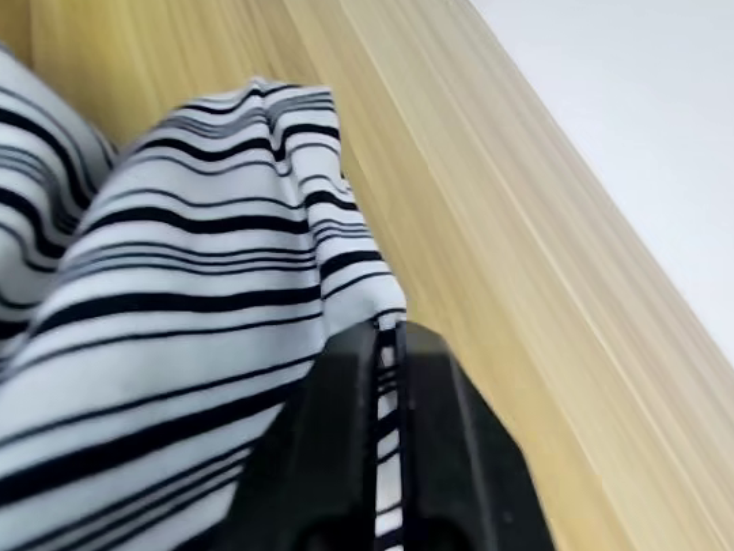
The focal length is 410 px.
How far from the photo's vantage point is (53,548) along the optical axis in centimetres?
8.6

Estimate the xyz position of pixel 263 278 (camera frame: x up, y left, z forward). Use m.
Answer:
(-0.001, 0.031, 0.121)

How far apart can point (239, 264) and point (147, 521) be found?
7.0 cm

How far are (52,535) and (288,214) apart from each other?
0.10m

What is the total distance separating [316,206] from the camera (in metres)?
0.14

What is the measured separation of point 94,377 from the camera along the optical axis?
9.7 cm

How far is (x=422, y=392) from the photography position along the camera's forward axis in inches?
2.61

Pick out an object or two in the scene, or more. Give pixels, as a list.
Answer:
- striped cloth (112, 335)

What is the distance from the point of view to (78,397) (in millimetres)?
95

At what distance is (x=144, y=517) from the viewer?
9.7cm

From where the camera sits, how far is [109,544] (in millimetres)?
92

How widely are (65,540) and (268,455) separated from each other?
70 mm

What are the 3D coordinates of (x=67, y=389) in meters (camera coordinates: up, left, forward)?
(-0.027, 0.072, 0.095)

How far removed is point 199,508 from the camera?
10.0cm

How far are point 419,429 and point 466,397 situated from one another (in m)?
0.01
